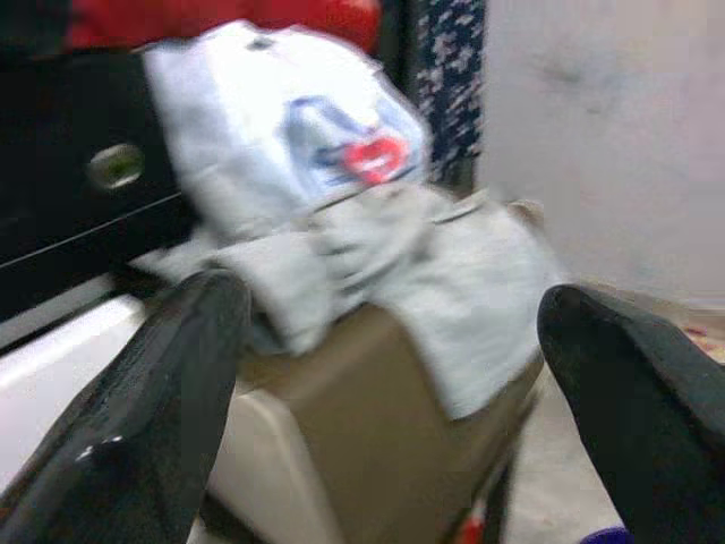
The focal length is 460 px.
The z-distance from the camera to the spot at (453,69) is 110.3 centimetres.
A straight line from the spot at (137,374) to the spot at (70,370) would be 26.8 centimetres long.
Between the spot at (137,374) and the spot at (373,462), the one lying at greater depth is the spot at (373,462).
